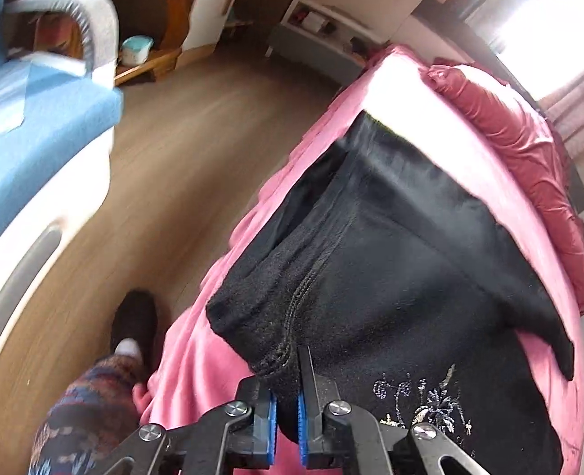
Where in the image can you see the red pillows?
[517, 135]

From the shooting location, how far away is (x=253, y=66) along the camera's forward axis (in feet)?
3.924

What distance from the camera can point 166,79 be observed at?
35.34 inches

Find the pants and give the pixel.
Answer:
[404,280]

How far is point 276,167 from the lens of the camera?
0.870 metres

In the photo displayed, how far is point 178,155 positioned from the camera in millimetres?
735

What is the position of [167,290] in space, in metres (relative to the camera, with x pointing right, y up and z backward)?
(-0.270, -0.108, -0.550)

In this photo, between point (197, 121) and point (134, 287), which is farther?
point (197, 121)

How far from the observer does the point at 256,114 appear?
976 mm

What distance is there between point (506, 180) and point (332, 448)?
904 mm

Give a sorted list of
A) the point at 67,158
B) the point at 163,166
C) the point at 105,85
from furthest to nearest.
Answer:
the point at 163,166
the point at 105,85
the point at 67,158

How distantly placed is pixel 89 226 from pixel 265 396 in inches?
25.82

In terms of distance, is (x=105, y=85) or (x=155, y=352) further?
(x=155, y=352)

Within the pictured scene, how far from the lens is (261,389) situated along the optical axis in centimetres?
8.3

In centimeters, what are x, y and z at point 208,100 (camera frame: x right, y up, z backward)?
(-30.2, 52.5, -91.9)

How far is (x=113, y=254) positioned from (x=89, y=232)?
0.089m

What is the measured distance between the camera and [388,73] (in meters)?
0.592

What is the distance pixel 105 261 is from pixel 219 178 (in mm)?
382

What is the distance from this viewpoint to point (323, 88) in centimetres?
133.9
